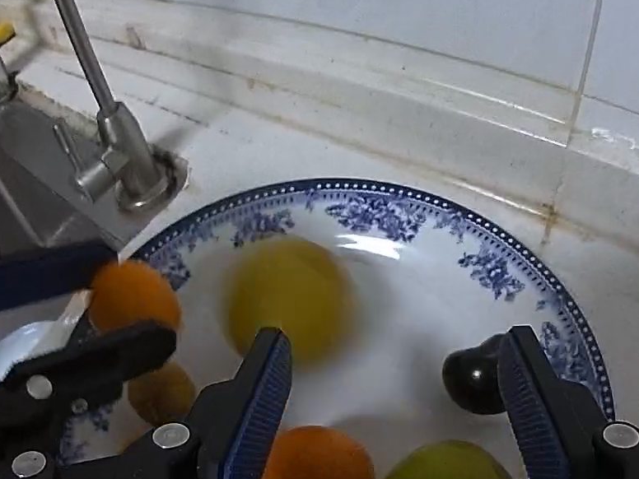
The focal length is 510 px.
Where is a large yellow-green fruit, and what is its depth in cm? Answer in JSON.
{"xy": [288, 283], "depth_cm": 16.1}
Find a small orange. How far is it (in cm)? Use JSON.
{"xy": [128, 290], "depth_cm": 15.4}
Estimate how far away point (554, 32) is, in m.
0.194
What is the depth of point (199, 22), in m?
0.295
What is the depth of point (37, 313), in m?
0.218
